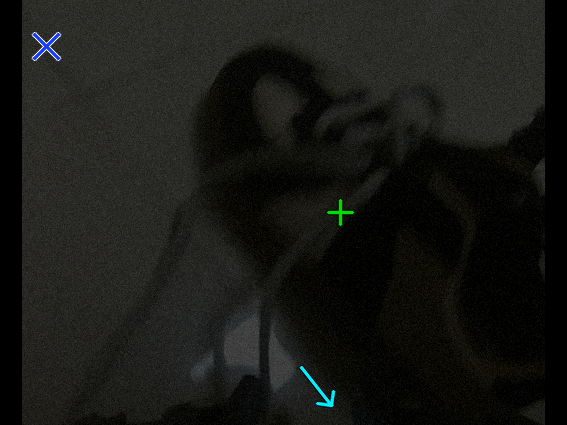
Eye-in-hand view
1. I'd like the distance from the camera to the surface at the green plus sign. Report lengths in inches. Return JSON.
{"estimate_in": 6.7}
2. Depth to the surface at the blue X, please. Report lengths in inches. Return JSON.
{"estimate_in": 8.9}
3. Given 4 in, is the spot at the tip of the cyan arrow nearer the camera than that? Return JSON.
{"estimate": false}
